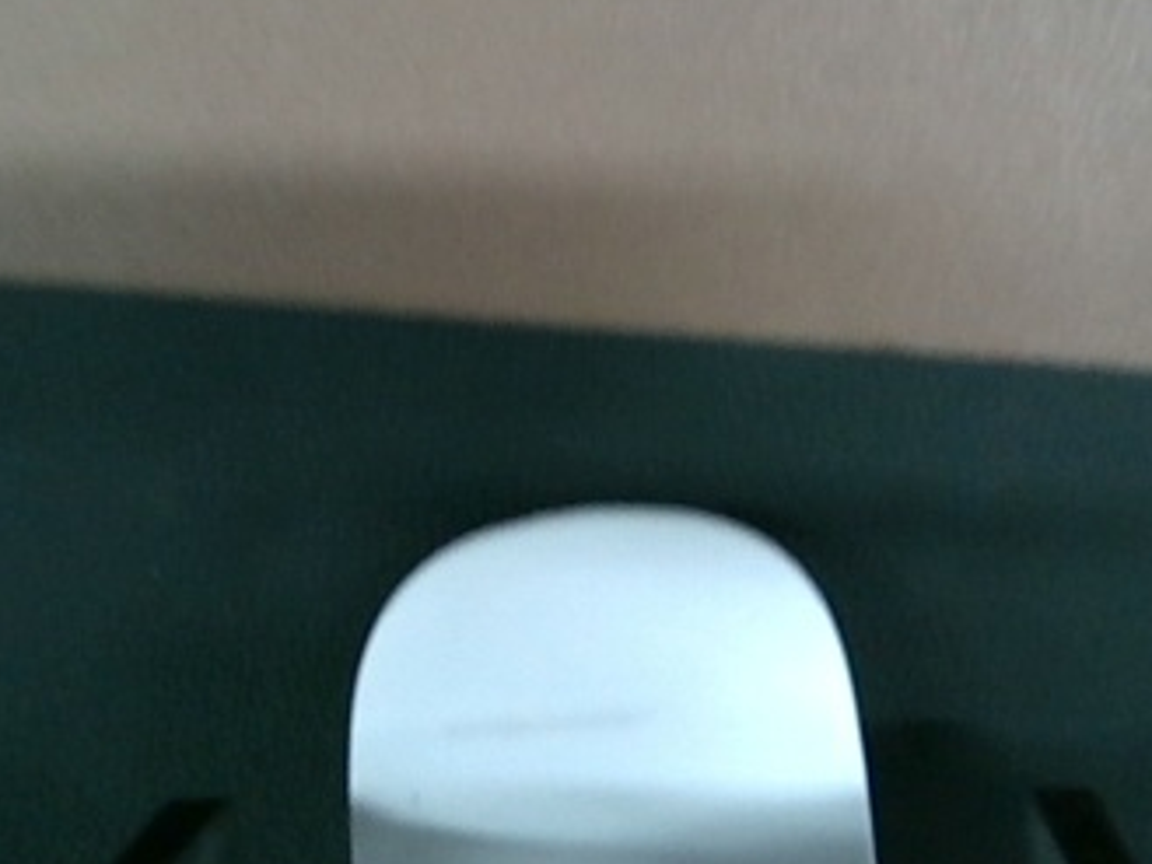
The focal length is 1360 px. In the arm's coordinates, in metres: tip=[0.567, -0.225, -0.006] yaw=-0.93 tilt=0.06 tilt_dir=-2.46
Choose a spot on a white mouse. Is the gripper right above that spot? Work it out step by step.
White mouse: pixel (611, 781)
Going straight down, the gripper lands at: (640, 821)
Error right in the image ≈ -0.002 m
Error up in the image ≈ 0.011 m
Image right, in the arm's axes = (cos(yaw), sin(yaw)) = (cos(-0.93), sin(-0.93)) = (0.598, -0.802)
Image up, in the arm's axes = (-sin(yaw), cos(yaw)) = (0.802, 0.598)
Move = error right * image right + error up * image up = -0.002 * (0.598, -0.802) + 0.011 * (0.802, 0.598) = (0.008, 0.008) m
Target = tip + move = (0.567, -0.225) + (0.008, 0.008) = (0.575, -0.217) m
Length of the move = sqrt(0.008^2 + 0.008^2) = 0.011 m
Lined up (within 0.02 m)? 0.011 < 0.02, so yes
